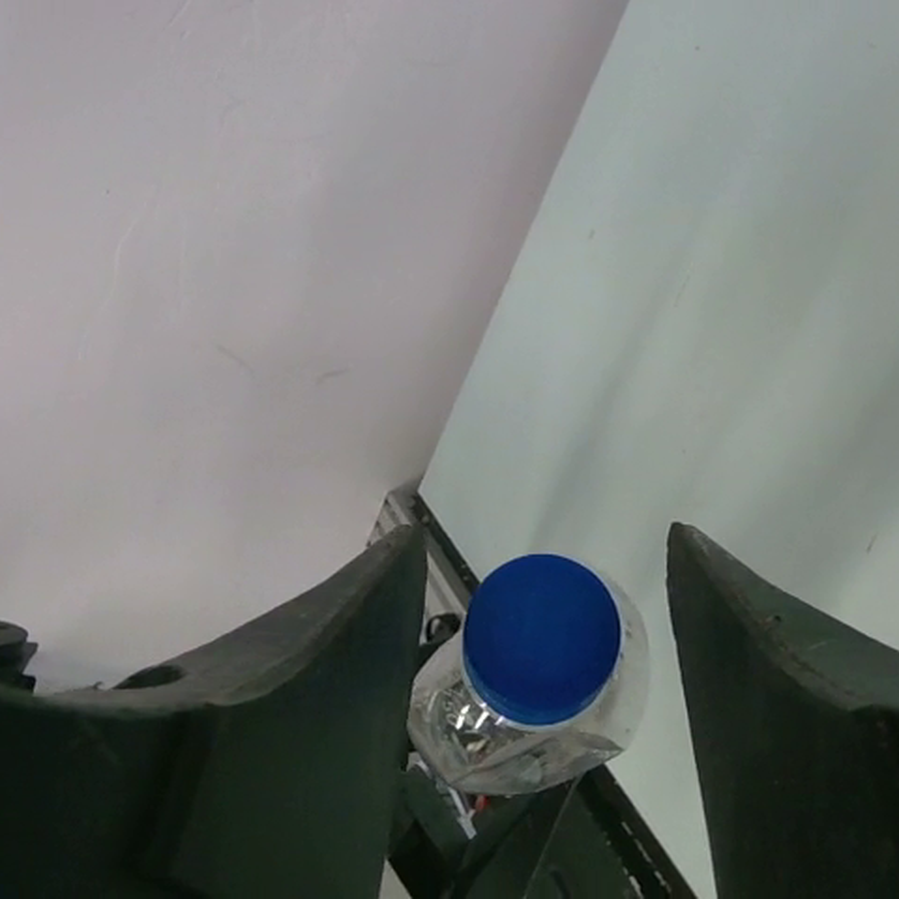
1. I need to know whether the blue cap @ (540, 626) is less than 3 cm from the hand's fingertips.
yes
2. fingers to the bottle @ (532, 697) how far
Approximately 0.032 m.
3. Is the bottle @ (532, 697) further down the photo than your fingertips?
Yes.
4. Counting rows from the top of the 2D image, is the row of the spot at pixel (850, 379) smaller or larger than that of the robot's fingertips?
Smaller.
